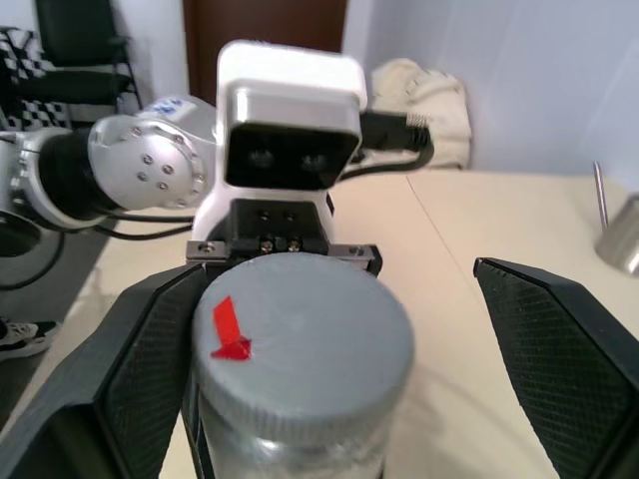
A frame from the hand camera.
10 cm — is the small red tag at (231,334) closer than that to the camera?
Yes.
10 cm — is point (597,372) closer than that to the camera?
Yes.
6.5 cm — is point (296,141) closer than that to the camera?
No.
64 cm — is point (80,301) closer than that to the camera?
Yes.
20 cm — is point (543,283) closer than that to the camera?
Yes.
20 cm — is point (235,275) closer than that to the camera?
Yes.
